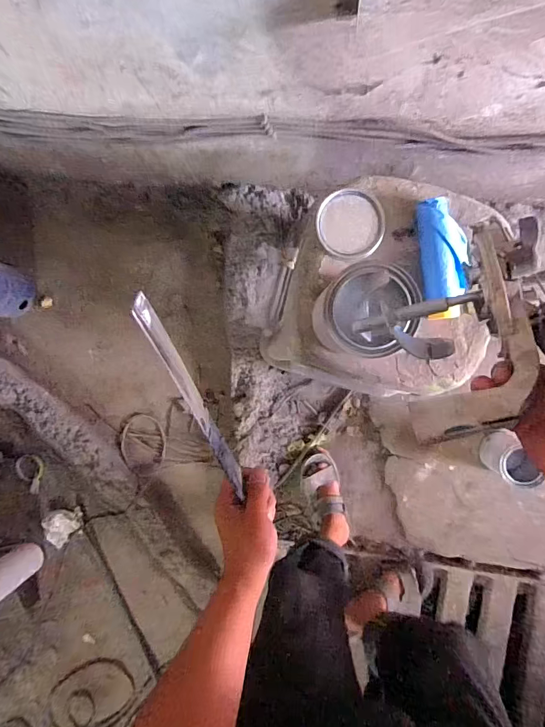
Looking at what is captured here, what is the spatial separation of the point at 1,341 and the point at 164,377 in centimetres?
50.9

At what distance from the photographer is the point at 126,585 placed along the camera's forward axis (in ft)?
4.092

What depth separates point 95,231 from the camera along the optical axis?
1.251 meters

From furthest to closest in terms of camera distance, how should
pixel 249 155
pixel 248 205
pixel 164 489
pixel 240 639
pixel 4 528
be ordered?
pixel 4 528
pixel 164 489
pixel 248 205
pixel 249 155
pixel 240 639

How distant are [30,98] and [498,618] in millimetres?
1737

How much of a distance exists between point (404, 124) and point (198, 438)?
36.99 inches

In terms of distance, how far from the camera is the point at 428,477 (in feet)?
3.614

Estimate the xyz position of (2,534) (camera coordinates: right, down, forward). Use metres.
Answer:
(-0.925, 0.586, 1.336)

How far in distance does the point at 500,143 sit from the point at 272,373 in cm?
72.4

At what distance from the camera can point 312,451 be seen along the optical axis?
1149 mm

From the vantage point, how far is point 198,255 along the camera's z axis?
1.196 m

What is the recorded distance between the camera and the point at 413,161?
2.777 feet

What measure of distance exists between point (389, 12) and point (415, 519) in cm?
111.6

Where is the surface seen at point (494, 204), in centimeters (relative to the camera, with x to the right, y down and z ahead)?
(56.1, -40.3, 98.4)

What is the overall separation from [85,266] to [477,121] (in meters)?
1.125

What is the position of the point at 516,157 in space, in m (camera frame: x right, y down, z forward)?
(0.493, -0.415, 0.786)

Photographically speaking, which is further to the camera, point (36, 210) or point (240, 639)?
point (36, 210)

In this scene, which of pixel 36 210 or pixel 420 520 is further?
pixel 36 210

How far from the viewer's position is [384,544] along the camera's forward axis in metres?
1.133

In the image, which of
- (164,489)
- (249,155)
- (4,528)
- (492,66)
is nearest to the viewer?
(492,66)

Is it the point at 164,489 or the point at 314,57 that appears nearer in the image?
the point at 314,57

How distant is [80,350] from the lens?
1.219m

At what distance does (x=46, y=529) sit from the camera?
48.09 inches
